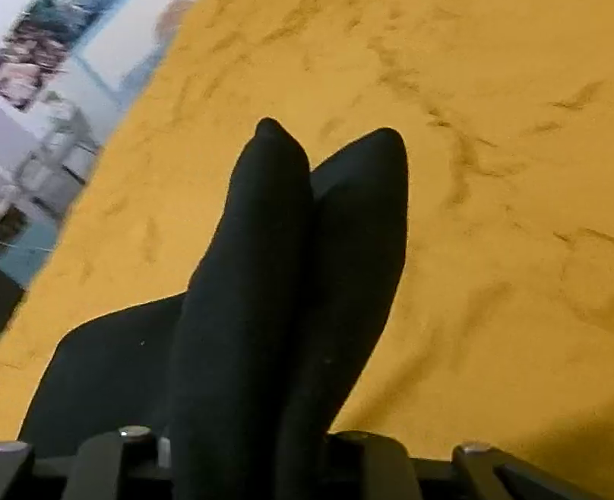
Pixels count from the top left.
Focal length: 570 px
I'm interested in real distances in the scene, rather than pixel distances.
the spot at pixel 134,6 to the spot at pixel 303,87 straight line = 137.7 centimetres
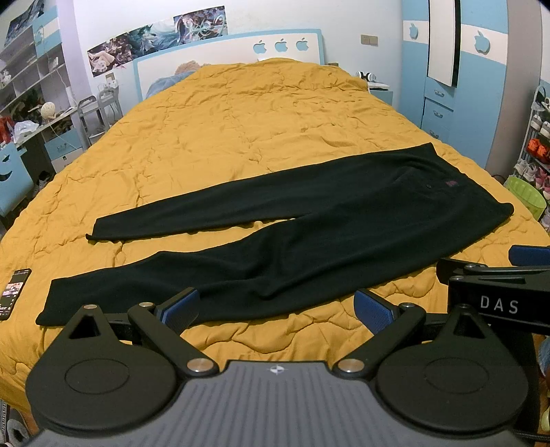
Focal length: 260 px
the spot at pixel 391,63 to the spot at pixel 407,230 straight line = 223.3 centimetres
